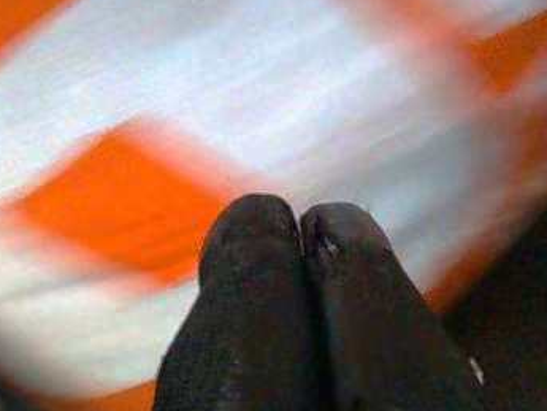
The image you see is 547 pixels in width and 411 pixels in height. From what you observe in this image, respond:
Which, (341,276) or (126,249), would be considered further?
(126,249)

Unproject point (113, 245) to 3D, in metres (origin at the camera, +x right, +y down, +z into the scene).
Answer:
(-0.050, 0.012, 0.199)

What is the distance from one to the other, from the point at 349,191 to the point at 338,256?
0.16m

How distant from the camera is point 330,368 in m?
0.07

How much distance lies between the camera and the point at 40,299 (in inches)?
7.90

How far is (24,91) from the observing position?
0.17 m

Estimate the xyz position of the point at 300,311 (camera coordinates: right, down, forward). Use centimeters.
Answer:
(0.3, 1.2, 7.1)

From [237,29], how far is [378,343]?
0.14 metres

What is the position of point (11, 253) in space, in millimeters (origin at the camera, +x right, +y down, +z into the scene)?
(-79, 14, 189)

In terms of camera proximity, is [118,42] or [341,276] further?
[118,42]

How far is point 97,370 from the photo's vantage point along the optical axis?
22.5 centimetres

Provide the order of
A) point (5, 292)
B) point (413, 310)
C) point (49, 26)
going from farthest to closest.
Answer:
point (5, 292) > point (49, 26) > point (413, 310)

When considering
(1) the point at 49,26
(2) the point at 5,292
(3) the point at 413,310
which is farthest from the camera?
(2) the point at 5,292

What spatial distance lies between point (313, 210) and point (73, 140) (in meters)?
0.11

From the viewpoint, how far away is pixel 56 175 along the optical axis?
182 mm

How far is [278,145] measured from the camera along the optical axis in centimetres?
21.0

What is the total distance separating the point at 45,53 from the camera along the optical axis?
0.17m

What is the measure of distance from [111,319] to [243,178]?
0.07m

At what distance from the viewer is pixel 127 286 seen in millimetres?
209

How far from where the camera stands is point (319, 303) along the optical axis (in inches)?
2.89

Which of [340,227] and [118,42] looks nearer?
[340,227]

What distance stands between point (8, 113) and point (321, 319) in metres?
0.13

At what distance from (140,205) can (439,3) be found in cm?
12.2
